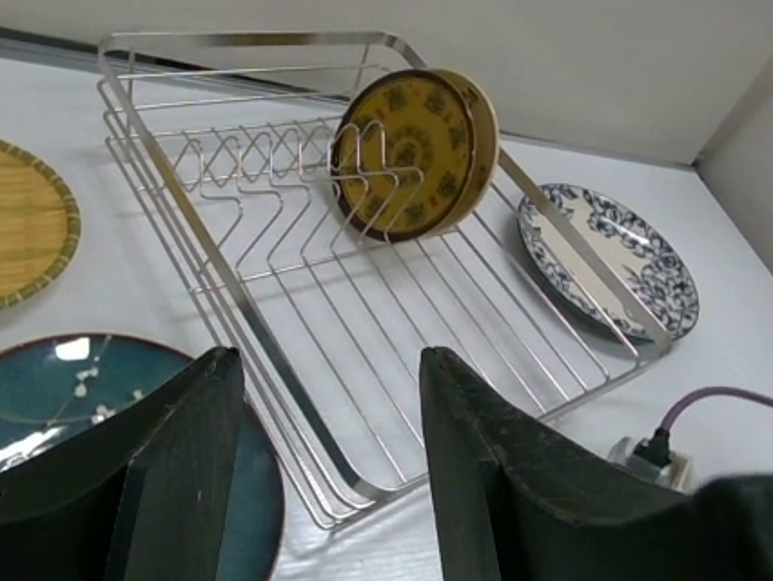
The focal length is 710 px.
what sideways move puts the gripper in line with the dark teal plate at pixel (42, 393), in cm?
19 to the left
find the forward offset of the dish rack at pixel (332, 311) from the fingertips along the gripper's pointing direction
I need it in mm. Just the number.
267
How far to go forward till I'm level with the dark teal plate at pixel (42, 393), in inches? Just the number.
5
